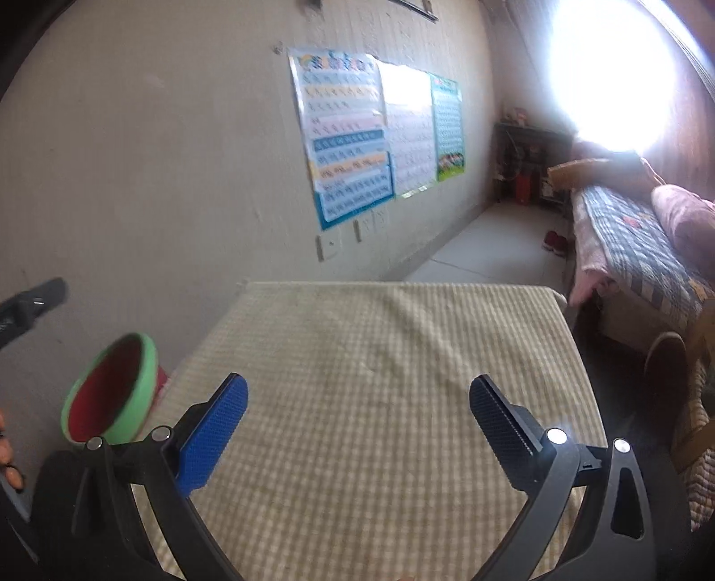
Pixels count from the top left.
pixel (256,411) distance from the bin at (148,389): 167 millimetres.
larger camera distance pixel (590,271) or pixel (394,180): Pixel (394,180).
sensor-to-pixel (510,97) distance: 1711 millimetres.
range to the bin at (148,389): 273 millimetres.
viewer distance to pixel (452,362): 296 millimetres.
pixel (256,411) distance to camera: 273 millimetres.
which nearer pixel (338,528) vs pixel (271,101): Pixel (338,528).
